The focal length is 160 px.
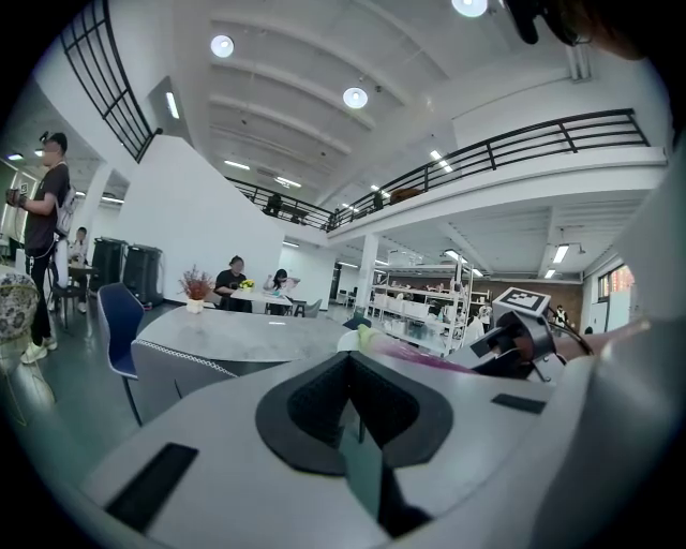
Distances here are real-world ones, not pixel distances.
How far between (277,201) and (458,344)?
6.189 m

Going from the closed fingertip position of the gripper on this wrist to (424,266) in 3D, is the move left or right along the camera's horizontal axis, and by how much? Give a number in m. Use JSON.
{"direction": "right", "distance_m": 1.297}

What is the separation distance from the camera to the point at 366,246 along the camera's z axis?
387.1 cm

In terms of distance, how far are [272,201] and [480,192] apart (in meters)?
5.586

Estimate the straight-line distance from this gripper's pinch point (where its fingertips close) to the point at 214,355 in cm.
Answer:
64.3

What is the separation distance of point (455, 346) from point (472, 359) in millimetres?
2738

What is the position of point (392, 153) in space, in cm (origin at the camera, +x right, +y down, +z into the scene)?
(151.8, -386.4, 444.6)

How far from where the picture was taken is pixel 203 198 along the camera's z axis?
267.2 cm

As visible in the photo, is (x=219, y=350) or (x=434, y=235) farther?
(x=434, y=235)

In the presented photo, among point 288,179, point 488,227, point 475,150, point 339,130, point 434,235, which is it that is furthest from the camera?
point 288,179

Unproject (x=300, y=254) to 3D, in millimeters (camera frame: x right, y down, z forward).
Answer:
(-1752, -733, 6172)

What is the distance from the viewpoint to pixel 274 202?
5.008m

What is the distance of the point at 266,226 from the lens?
343.7 centimetres

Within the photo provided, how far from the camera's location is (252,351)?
57.5cm

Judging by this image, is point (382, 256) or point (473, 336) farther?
point (382, 256)

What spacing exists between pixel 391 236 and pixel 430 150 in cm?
350.1

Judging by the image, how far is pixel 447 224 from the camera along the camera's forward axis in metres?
2.853

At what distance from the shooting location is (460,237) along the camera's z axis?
3222 millimetres

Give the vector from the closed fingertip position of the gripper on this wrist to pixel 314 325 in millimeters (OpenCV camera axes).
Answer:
(-238, 332, 1051)

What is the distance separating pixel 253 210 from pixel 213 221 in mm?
902

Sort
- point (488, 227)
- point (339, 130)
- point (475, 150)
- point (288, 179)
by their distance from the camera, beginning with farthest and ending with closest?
point (288, 179), point (339, 130), point (488, 227), point (475, 150)

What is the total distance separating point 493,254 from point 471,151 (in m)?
3.179

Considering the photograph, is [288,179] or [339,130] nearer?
[339,130]

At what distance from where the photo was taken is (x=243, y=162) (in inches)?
239.07

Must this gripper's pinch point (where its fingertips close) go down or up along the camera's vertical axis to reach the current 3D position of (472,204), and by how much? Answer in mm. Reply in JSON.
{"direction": "up", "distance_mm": 1051}

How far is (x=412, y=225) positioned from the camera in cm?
292.0

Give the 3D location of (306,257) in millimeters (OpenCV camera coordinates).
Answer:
(-1560, -614, 6268)
